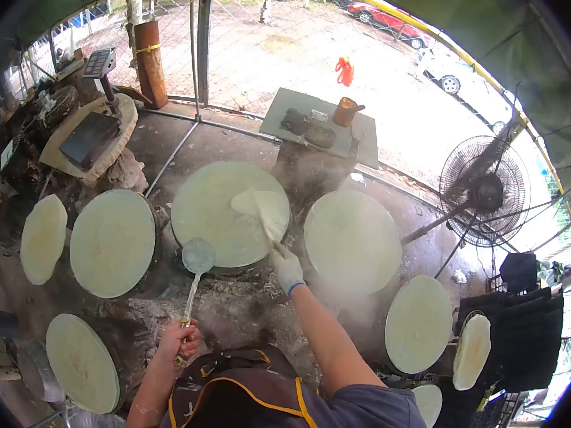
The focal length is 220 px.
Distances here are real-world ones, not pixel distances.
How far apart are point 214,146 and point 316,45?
1.298 metres

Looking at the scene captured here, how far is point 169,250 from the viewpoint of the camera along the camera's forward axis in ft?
2.555

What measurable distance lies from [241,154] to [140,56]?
5.941 feet

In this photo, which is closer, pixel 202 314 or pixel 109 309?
pixel 109 309

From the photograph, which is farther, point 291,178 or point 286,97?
point 291,178

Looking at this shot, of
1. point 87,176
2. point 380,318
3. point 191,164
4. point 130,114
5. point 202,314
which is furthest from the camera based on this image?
point 191,164

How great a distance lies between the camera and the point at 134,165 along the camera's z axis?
1186 millimetres

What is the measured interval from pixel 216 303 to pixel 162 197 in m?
0.915

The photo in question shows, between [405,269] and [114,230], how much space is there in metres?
1.976

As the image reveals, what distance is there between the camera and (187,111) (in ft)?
6.734

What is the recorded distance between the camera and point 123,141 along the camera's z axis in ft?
2.863

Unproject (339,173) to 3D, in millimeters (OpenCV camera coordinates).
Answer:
(222, -163, 866)

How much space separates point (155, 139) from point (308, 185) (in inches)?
66.84

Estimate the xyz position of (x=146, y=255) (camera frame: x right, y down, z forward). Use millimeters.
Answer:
(-431, 129, 574)

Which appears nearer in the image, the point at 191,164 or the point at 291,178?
the point at 291,178

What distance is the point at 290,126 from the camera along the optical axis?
780 millimetres

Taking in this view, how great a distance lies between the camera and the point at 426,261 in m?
1.751

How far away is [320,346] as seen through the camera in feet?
1.204

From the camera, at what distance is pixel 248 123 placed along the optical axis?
2040 millimetres

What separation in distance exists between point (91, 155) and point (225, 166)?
0.783m

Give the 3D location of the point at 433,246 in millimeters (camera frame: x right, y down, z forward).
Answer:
(1541, 328, 1875)

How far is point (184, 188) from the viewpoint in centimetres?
68.3

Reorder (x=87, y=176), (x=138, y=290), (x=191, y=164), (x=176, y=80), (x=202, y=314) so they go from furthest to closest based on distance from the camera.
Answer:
1. (x=176, y=80)
2. (x=191, y=164)
3. (x=202, y=314)
4. (x=87, y=176)
5. (x=138, y=290)
